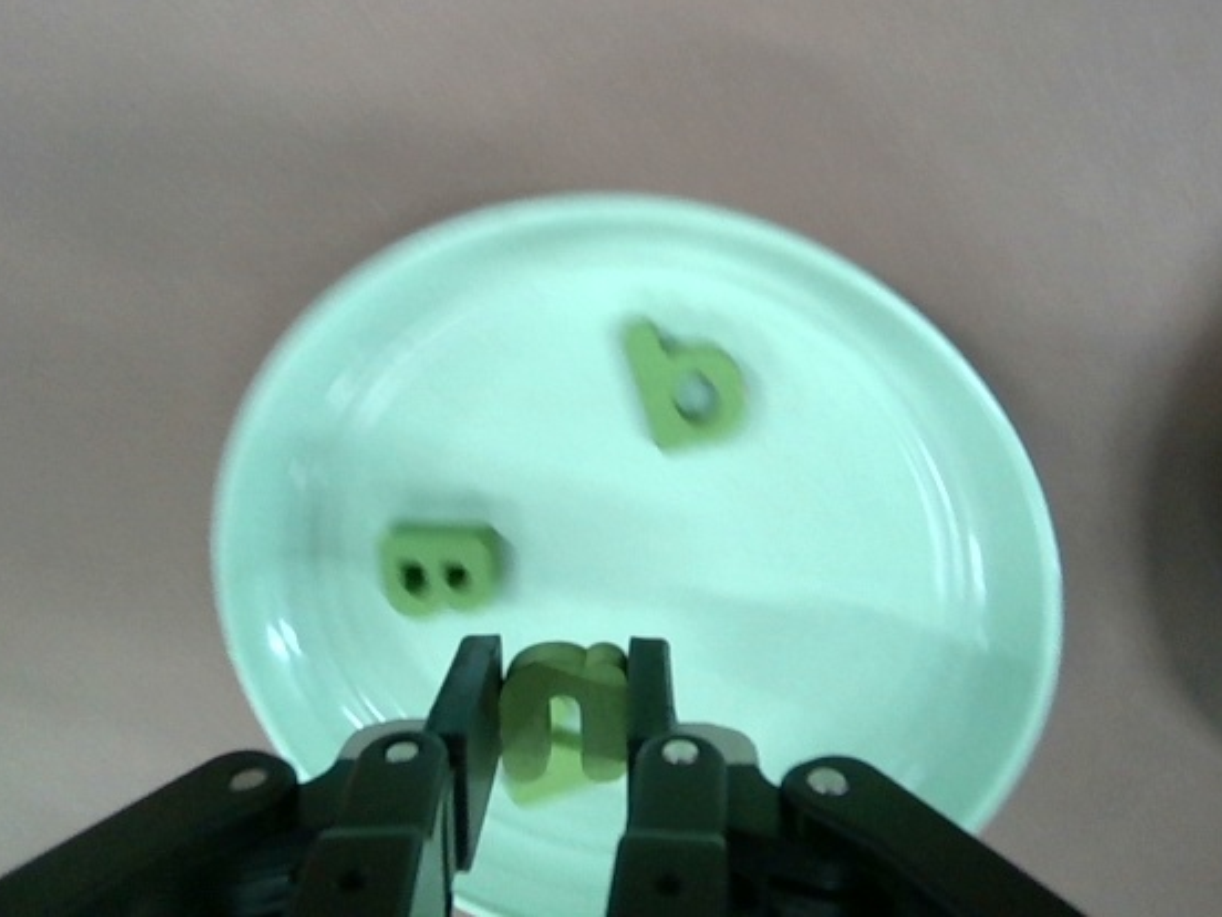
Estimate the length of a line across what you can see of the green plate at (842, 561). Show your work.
Actual size ≈ 18.5 cm
Opposite edges: (223, 465), (1051, 531)
Size in the image = √((1051 − 223)² + (531 − 465)²) = 831 px
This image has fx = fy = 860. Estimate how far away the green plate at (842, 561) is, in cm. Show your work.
Distance = focal length × actual size / size in the image = 860 × 18.5 / 831 = 19.1 cm
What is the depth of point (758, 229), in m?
0.171
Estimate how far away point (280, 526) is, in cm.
21.7
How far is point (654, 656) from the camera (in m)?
0.152
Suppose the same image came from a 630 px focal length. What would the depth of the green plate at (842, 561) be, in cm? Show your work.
Distance = focal length × actual size / size in the image = 630 × 18.5 / 831 = 14.0 cm
